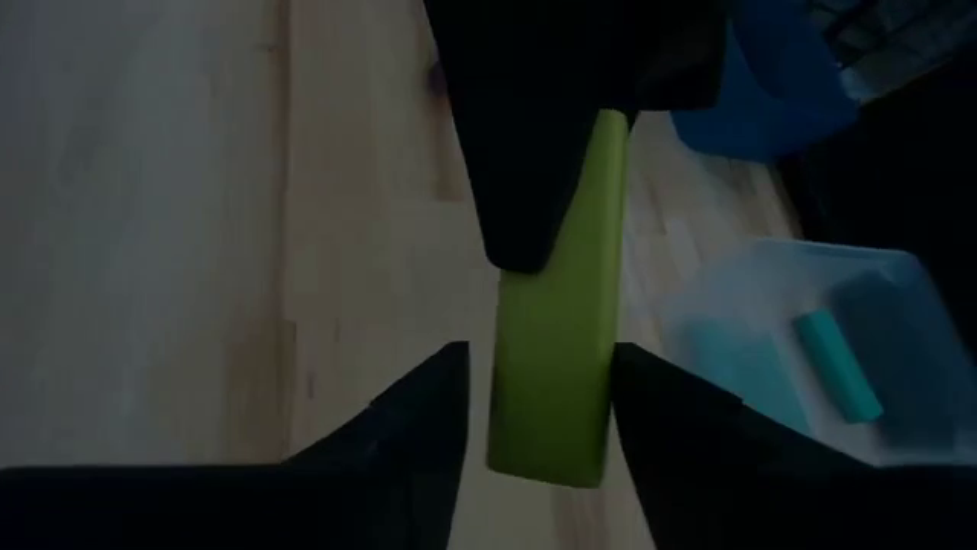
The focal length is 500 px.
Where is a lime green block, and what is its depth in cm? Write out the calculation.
Location: (557, 303)
Endpoints: (499, 292), (617, 300)
Span in the image = √((617 − 499)² + (300 − 292)²) = 118 px
Real span ≈ 2.2 cm
Distance = focal length × real span ÷ span in the image = 500 × 2.2 ÷ 118 = 9.3 cm
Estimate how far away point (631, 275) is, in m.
0.289
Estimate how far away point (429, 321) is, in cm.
22.1
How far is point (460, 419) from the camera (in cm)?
8.7
